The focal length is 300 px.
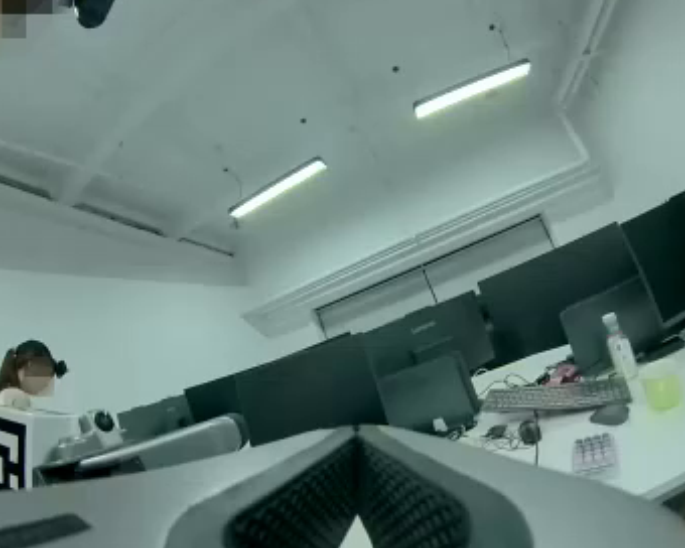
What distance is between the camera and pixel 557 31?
87.44 inches

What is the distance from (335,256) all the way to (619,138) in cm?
361.2

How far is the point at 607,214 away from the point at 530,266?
3131 mm

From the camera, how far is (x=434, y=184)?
3.521 meters

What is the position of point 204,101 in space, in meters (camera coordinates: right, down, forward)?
(-1.226, -1.503, 2.357)

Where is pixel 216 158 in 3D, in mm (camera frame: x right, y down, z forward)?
(-1350, -1227, 3021)

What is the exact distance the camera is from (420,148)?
3.648 meters

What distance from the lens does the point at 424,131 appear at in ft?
11.274

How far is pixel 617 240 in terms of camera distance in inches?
33.24

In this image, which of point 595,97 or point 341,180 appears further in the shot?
point 341,180

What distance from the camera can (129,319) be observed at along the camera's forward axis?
2631 millimetres

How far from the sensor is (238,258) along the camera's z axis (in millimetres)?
4603

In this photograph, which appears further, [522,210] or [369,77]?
[522,210]

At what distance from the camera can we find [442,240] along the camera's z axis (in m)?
3.356

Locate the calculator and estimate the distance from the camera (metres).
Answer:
(595, 452), 0.423 metres

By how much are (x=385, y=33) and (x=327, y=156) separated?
5.085ft

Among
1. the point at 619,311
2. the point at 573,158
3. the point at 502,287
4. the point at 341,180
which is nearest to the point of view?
the point at 619,311

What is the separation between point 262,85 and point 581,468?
3066 millimetres
